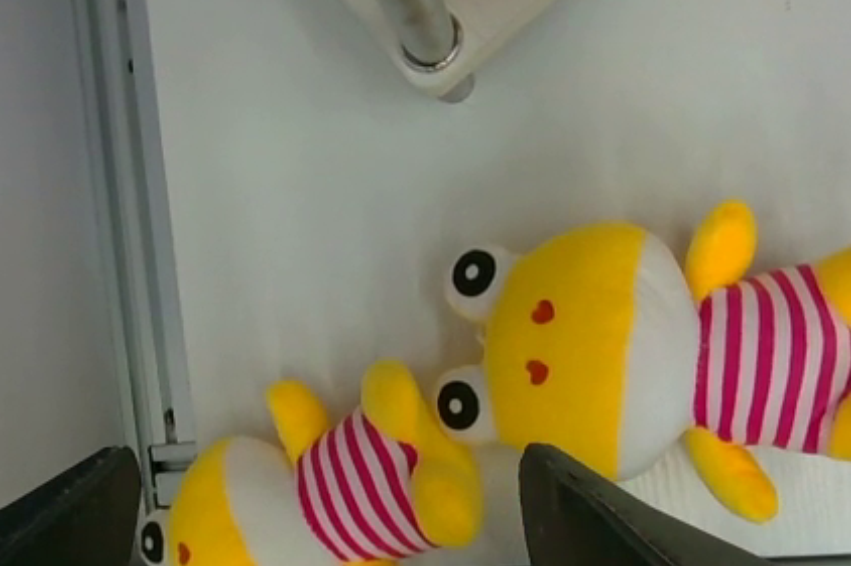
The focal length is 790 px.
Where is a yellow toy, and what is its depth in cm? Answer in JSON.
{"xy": [622, 353], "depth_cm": 33.6}
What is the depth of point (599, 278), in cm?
34.5
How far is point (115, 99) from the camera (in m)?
0.53
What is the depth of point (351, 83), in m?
0.46
